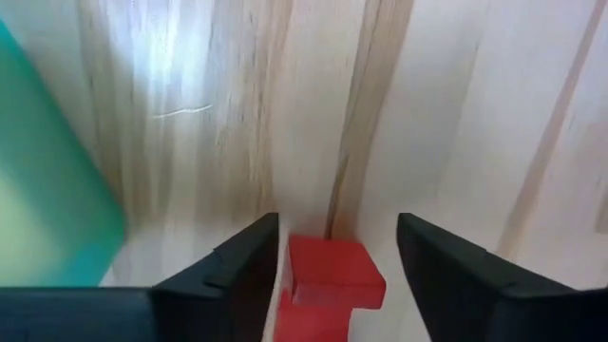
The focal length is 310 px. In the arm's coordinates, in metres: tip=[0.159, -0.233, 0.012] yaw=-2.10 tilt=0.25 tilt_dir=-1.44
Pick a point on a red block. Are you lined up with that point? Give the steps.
Red block: at (334, 274)
Spot straight below the gripper: (328, 219)
Error right in the picture ≈ -0.003 m
Error up in the picture ≈ -0.010 m
Picture right, in the arm's axes = (cos(yaw), sin(yaw)) = (cos(-2.10), sin(-2.10)) = (-0.505, -0.863)
Picture up, in the arm's axes = (-sin(yaw), cos(yaw)) = (0.863, -0.505)
Move = error right × picture right + error up × picture up = -0.003 × (-0.505, -0.863) + (-0.010) × (0.863, -0.505) = (-0.007, 0.008) m
Goal = tip + move = (0.159, -0.233) + (-0.007, 0.008) = (0.152, -0.225) m
Distance to move = √((-0.007)² + 0.008²) = 0.011 m
Lined up (within 0.02 m)? 0.011 < 0.02, so yes
